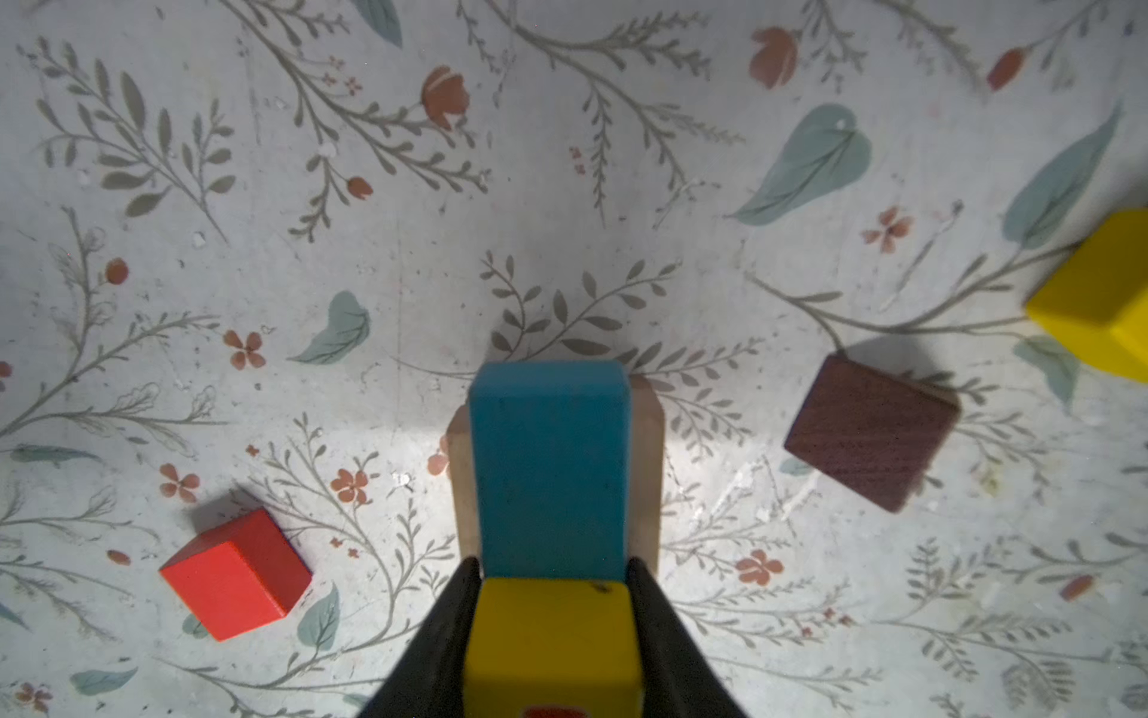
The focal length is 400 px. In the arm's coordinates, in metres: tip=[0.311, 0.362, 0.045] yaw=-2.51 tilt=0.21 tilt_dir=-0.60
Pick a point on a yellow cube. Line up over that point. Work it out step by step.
Yellow cube: at (551, 647)
Where the gripper would land: (556, 490)
Offset right in the picture: about 0.002 m
Offset up in the picture: about 0.010 m, after correcting for the viewing angle (in raw pixels, the point is below the landing spot)
Picture right, in the arm's axes = (cos(yaw), sin(yaw)) = (cos(-2.51), sin(-2.51)) = (-0.807, -0.590)
Picture up, in the arm's axes = (-sin(yaw), cos(yaw)) = (0.590, -0.807)
Move = offset right * picture right + offset up * picture up = 0.002 * (-0.807, -0.590) + 0.010 * (0.590, -0.807) = (0.004, -0.009) m
Target = tip + move = (0.311, 0.362) + (0.004, -0.009) = (0.315, 0.353) m
Length of the move = sqrt(0.004^2 + (-0.009)^2) = 0.010 m
Lined up before the move (within 0.02 m)? 0.010 < 0.02, so yes
